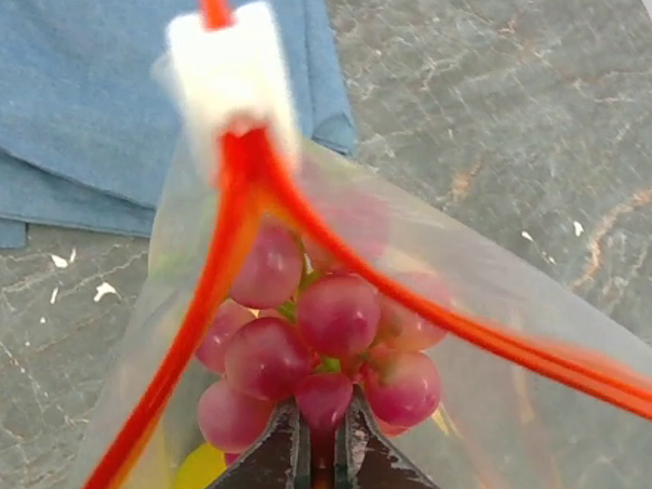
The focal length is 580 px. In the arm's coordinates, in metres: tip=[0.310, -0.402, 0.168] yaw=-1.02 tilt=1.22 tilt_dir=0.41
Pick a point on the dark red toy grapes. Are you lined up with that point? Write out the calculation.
Dark red toy grapes: at (298, 332)
Spot straight below the gripper: (325, 398)
Offset right in the image ≈ -0.015 m
Offset up in the image ≈ 0.008 m
Image right, in the arm's axes = (cos(yaw), sin(yaw)) = (cos(-1.02), sin(-1.02)) = (0.523, -0.852)
Image up, in the arm's axes = (-sin(yaw), cos(yaw)) = (0.852, 0.523)
Move = offset right × image right + offset up × image up = -0.015 × (0.523, -0.852) + 0.008 × (0.852, 0.523) = (-0.001, 0.017) m
Goal = tip + move = (0.310, -0.402) + (-0.001, 0.017) = (0.309, -0.385) m
Length of the move = √((-0.001)² + 0.017²) = 0.017 m
Lined up (within 0.02 m)? 0.017 < 0.02, so yes
